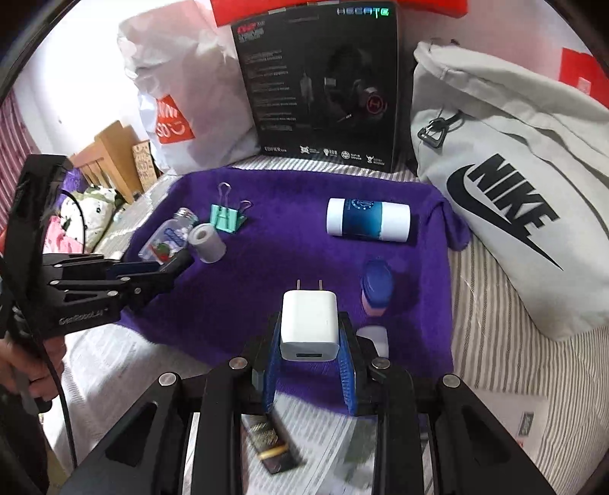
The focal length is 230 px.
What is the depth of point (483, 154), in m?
0.15
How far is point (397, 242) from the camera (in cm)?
20.9
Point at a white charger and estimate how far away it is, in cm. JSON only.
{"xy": [309, 313], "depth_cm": 10.9}
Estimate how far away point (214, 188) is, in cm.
28.1
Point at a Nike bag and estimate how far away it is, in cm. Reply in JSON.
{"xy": [472, 114], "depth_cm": 16.1}
